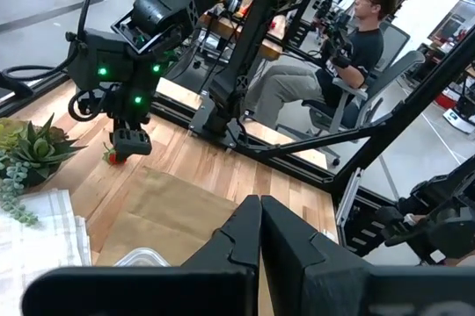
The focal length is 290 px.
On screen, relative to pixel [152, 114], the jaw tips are lower.
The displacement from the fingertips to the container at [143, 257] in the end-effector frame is 13.5 centimeters left, 19.3 centimeters down and 21.1 centimeters forward.
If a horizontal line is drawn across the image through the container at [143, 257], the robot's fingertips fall above it.
